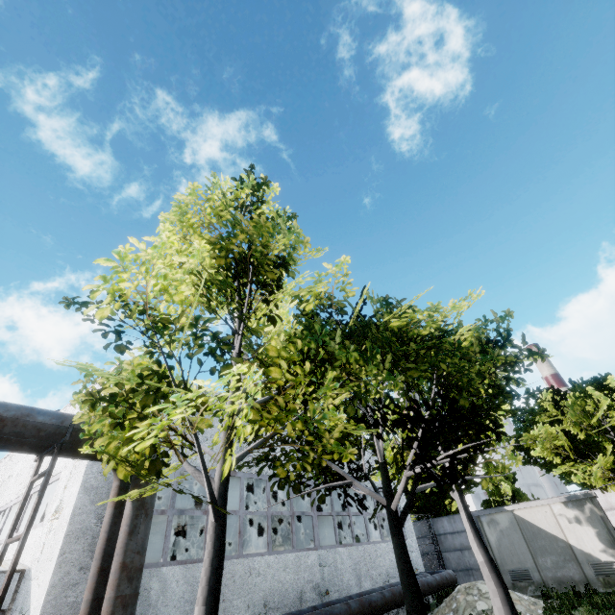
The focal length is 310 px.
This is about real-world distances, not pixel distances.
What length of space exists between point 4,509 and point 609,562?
24.4 m

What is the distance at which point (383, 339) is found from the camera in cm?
612

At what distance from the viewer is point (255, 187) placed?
6996 millimetres

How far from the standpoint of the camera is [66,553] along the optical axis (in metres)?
6.95

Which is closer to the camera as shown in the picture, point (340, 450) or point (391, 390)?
point (340, 450)

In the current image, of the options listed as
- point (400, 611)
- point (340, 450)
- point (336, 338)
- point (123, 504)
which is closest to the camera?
point (340, 450)

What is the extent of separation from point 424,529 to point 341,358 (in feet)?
74.8

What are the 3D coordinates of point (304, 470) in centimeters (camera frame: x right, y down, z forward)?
(-5, 243, 459)

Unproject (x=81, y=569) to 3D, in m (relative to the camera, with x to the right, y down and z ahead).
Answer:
(-5.15, 5.96, 7.00)

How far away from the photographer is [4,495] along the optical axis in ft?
39.6

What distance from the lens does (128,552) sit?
6.09m

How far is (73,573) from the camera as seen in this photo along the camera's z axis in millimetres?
6875

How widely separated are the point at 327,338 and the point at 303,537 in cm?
2378

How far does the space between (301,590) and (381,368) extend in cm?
1095

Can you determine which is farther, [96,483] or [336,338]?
[96,483]

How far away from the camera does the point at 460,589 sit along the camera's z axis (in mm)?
12734

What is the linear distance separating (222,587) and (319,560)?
15.2 ft

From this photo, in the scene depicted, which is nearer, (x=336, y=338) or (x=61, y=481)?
(x=336, y=338)

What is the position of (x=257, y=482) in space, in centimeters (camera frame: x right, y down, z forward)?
(-357, 1240, 2173)

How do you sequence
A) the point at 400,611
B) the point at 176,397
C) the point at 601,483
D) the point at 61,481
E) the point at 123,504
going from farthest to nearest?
the point at 400,611, the point at 601,483, the point at 61,481, the point at 123,504, the point at 176,397

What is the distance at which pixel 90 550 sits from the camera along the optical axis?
727 cm

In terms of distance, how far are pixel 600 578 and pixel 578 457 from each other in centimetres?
473

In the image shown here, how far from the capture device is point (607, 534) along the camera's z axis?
1346cm
